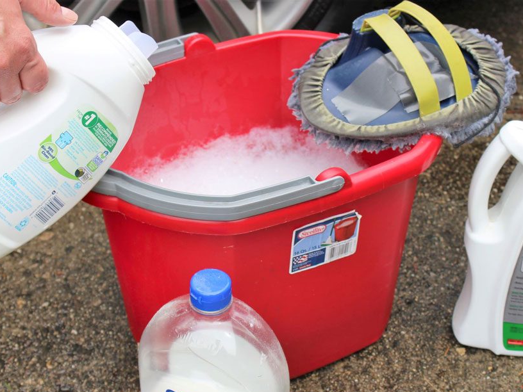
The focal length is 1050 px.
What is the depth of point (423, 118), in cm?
107.3
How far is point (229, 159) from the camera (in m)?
1.302
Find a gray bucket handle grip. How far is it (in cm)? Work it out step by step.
Location: (213, 202)
Edge pixels: (94, 190), (338, 190)
Apparent span = 338 - 94 = 244 px
Physical span: about 23.0 cm
Distance = focal length * physical span / apparent span = 1050 * 23.0 / 244 = 99.0 cm
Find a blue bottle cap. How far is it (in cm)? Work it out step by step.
Location: (211, 291)
Edge pixels: (209, 313), (211, 269)
Apparent span = sqrt((211 - 209)^2 + (313 - 269)^2) = 44 px
Physical span: about 4.0 cm
Distance = focal length * physical span / apparent span = 1050 * 4.0 / 44 = 95.5 cm
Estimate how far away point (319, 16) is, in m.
1.462
